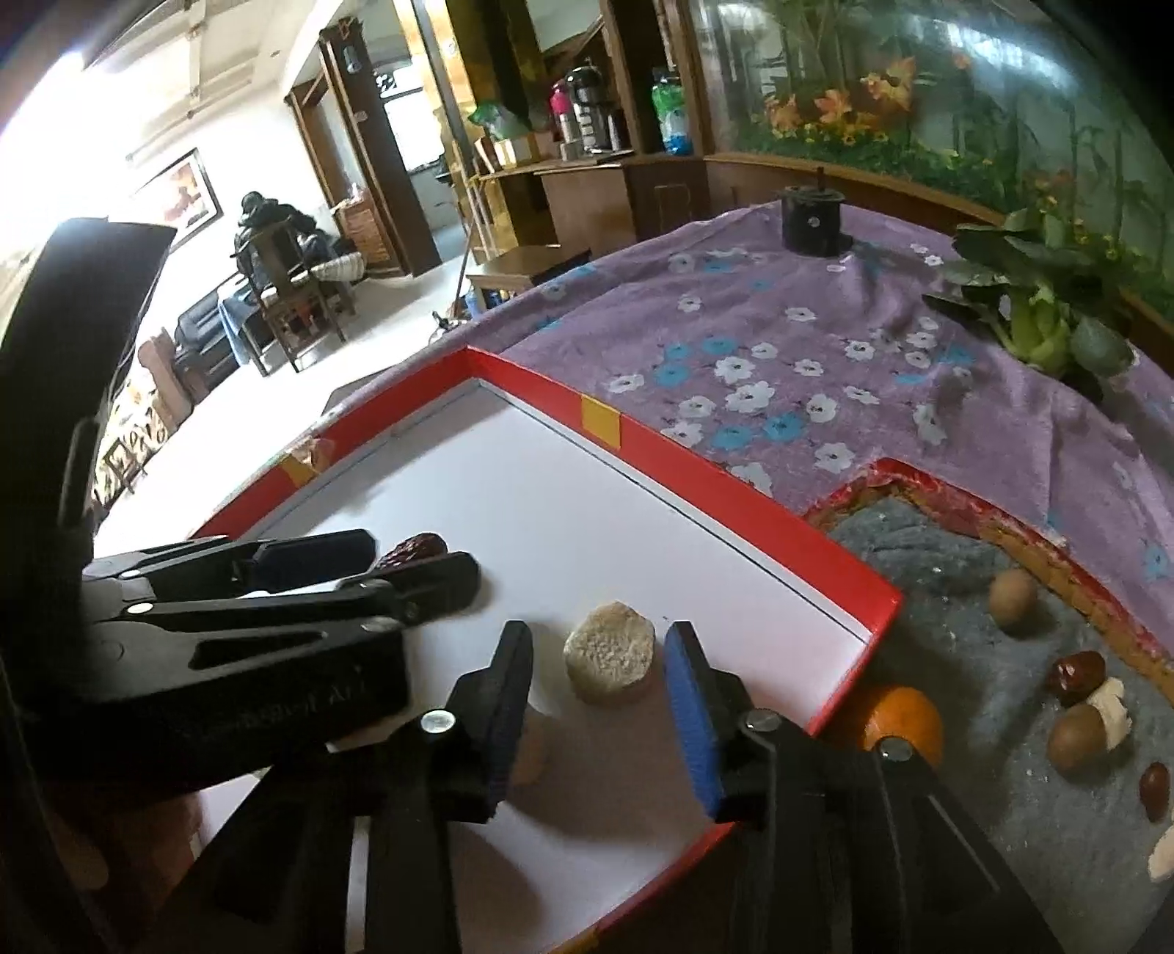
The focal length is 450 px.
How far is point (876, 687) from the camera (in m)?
0.096
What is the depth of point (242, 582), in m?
0.121
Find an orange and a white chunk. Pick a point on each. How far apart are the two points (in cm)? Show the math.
Orange: at (874, 713), depth: about 8.9 cm
White chunk: at (609, 650), depth: about 12.3 cm
Difference in the image plane: about 6.6 cm
Depth difference = 12.3 - 8.9 = 3.4 cm
Total distance = sqrt(difference in the image plane^2 + depth difference^2) = sqrt(6.6^2 + 3.4^2) = 7.4 cm
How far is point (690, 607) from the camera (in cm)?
14.4
